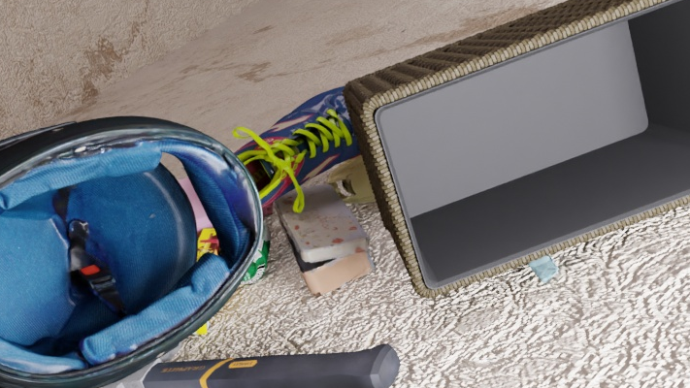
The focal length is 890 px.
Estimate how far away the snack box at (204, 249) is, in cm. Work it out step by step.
Endpoints: (208, 226), (204, 334)
Physical span ≈ 12.2 cm
Span in the image = √((208 - 204)² + (334 - 226)²) = 108 px
Depth = focal length · physical span / span in the image = 890 · 12.2 / 108 = 100.5 cm
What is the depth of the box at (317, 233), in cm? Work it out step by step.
Endpoints: (306, 188), (346, 283)
Physical span ≈ 11.5 cm
Span in the image = √((346 - 306)² + (283 - 188)²) = 103 px
Depth = focal length · physical span / span in the image = 890 · 11.5 / 103 = 99.4 cm
